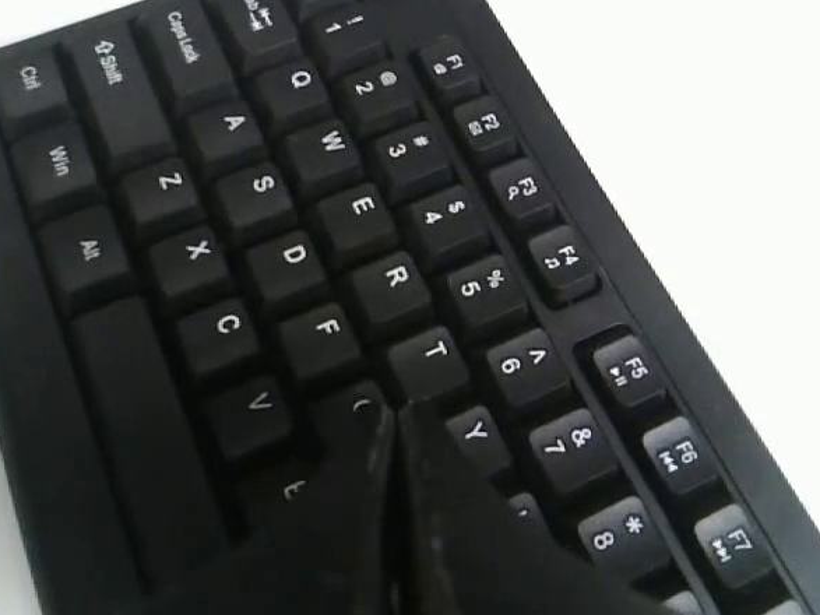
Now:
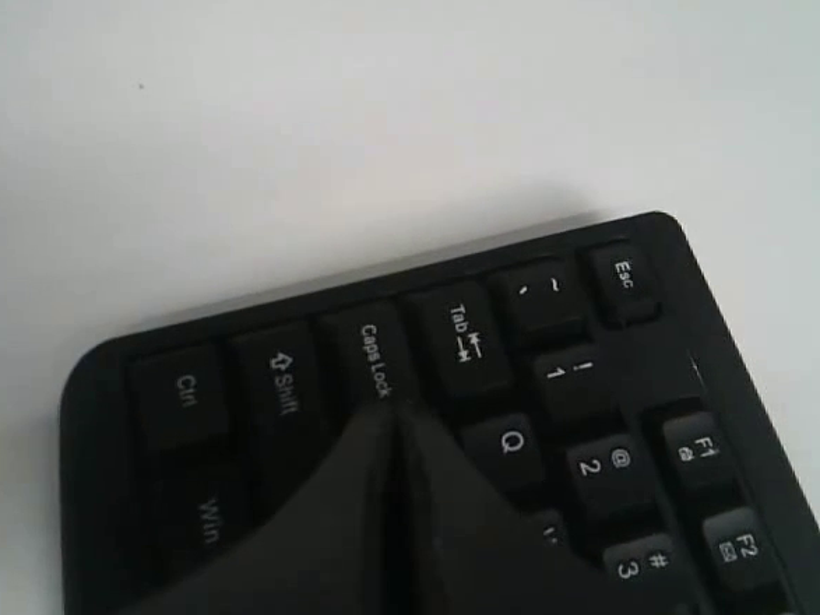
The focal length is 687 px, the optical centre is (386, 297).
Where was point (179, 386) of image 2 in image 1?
[23, 75]
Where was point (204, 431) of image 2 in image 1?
[47, 103]
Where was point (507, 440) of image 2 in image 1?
[296, 80]
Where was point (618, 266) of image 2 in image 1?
out of view
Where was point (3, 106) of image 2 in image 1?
out of view
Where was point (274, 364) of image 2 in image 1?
[99, 49]
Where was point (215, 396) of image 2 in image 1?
[53, 79]
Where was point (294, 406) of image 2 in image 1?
[118, 77]
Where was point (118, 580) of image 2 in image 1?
out of view
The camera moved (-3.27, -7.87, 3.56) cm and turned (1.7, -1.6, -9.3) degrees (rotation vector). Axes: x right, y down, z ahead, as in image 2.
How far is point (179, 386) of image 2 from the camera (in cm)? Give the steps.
Same point in image 1: (23, 75)
Lens distortion: small
Without the rotation = (23, 75) rotated by (-1.7, 1.6, 9.3) degrees = (88, 47)
Parallax in y = 47 - 386 = -339 px
Pixels from centre = 47 - 297 = -250 px
Depth = (focal length × move down - pixels from centre × move ahead) / parallax = (687 × (-7.87) - (-250) × 3.56) / (-339) = (-5406.69 - (-890)) / (-339) = -4516.69 / (-339) = 13.3 cm
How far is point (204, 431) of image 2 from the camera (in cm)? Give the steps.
Same point in image 1: (47, 103)
Lens distortion: small
Without the rotation = (47, 103) rotated by (-1.7, 1.6, 9.3) degrees = (107, 78)
Parallax in y = 78 - 431 = -353 px
Pixels from centre = 78 - 297 = -219 px
Depth = (focal length × move down - pixels from centre × move ahead) / parallax = (687 × (-7.87) - (-219) × 3.56) / (-353) = (-5406.69 - (-779.64)) / (-353) = -4627.05 / (-353) = 13.1 cm
